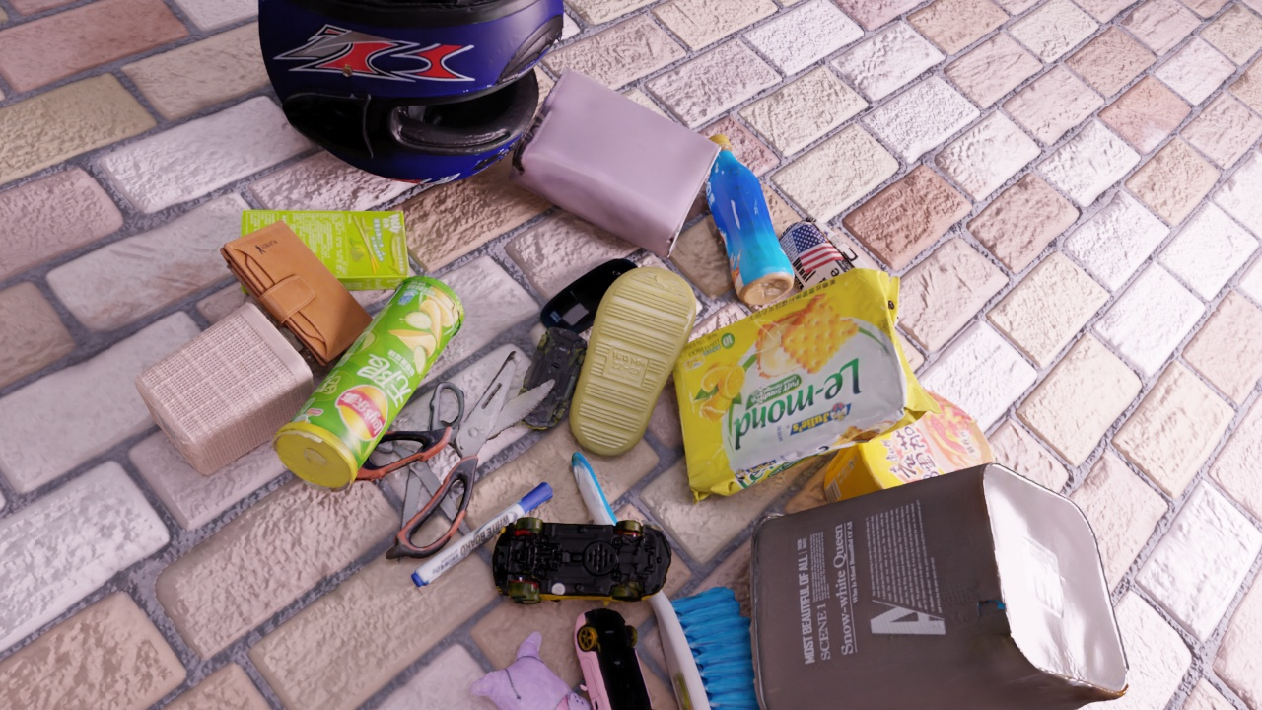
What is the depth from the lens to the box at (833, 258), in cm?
101.4
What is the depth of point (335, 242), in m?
0.88
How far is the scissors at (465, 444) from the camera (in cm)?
80.9
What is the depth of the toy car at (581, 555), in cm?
76.9
